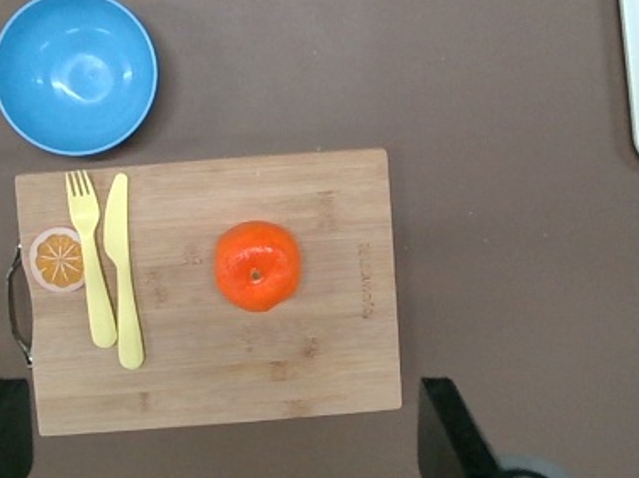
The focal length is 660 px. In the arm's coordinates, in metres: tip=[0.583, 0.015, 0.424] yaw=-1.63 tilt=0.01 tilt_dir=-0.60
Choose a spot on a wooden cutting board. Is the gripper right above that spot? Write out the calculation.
Wooden cutting board: at (317, 356)
Where the gripper would land: (254, 179)
Error right in the picture ≈ 0.055 m
Error up in the picture ≈ -0.160 m
Picture right, in the arm's axes = (cos(yaw), sin(yaw)) = (cos(-1.63), sin(-1.63)) = (-0.059, -0.998)
Picture up, in the arm's axes = (-sin(yaw), cos(yaw)) = (0.998, -0.059)
Move = error right × picture right + error up × picture up = 0.055 × (-0.059, -0.998) + (-0.160) × (0.998, -0.059) = (-0.163, -0.045) m
Target = tip + move = (0.583, 0.015) + (-0.163, -0.045) = (0.420, -0.030) m
Distance to move = √((-0.163)² + (-0.045)²) = 0.169 m
Lined up (within 0.02 m)? 0.169 ≥ 0.02, so no
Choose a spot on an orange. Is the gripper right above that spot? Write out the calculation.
Orange: at (256, 255)
Where the gripper would land: (254, 179)
Error right in the picture ≈ 0.002 m
Error up in the picture ≈ -0.053 m
Picture right, in the arm's axes = (cos(yaw), sin(yaw)) = (cos(-1.63), sin(-1.63)) = (-0.059, -0.998)
Picture up, in the arm's axes = (-sin(yaw), cos(yaw)) = (0.998, -0.059)
Move = error right × picture right + error up × picture up = 0.002 × (-0.059, -0.998) + (-0.053) × (0.998, -0.059) = (-0.053, 0.001) m
Target = tip + move = (0.583, 0.015) + (-0.053, 0.001) = (0.530, 0.016) m
Distance to move = √((-0.053)² + 0.001²) = 0.053 m
Lined up (within 0.02 m)? 0.053 ≥ 0.02, so no
